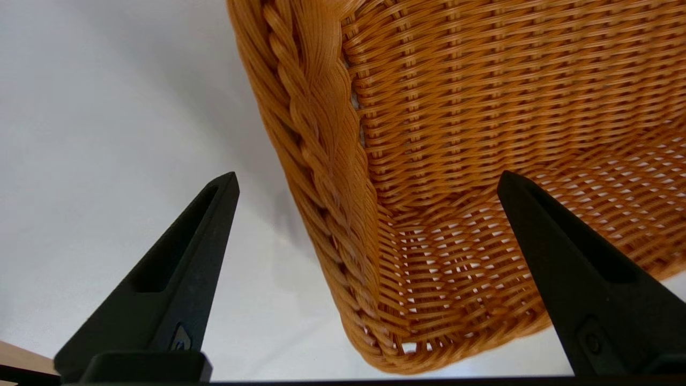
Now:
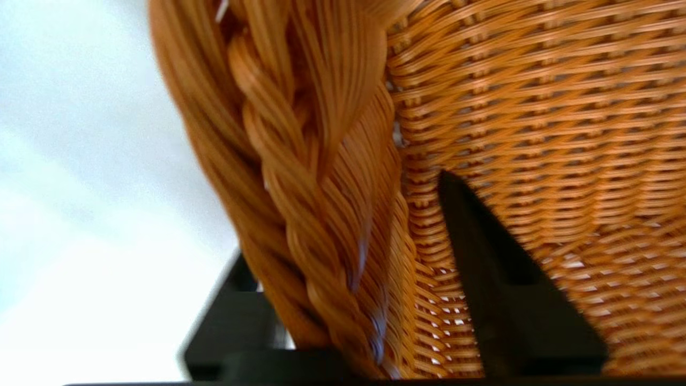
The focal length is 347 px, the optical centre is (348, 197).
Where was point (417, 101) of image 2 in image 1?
[366, 72]
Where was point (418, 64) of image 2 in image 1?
[364, 45]
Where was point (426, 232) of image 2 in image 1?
[383, 179]
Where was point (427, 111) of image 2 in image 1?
[374, 79]
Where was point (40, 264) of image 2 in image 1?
[73, 222]
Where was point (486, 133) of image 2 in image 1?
[420, 98]
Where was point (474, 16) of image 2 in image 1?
[400, 12]
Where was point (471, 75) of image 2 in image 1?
[403, 52]
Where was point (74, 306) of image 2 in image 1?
[98, 262]
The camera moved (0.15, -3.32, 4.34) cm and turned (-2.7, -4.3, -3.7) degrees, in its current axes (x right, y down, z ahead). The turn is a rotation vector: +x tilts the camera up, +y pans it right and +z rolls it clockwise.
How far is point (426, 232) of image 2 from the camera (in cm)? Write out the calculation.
Match in image 1: (383, 179)
Lens distortion: small
Without the rotation = (383, 179) rotated by (2.7, 4.3, 3.7) degrees = (411, 165)
Shift in y = 165 - 232 = -67 px
Pixels from centre = 165 - 197 = -32 px
Depth = (focal length × move down - pixels from centre × move ahead) / shift = (347 × (-3.32) - (-32) × 4.34) / (-67) = (-1152.04 - (-138.88)) / (-67) = -1013.16 / (-67) = 15.1 cm
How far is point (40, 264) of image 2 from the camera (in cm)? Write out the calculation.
Match in image 1: (73, 222)
Lens distortion: small
Without the rotation = (73, 222) rotated by (2.7, 4.3, 3.7) degrees = (113, 189)
Shift in y = 189 - 264 = -75 px
Pixels from centre = 189 - 197 = -8 px
Depth = (focal length × move down - pixels from centre × move ahead) / shift = (347 × (-3.32) - (-8) × 4.34) / (-75) = (-1152.04 - (-34.72)) / (-75) = -1117.32 / (-75) = 14.9 cm
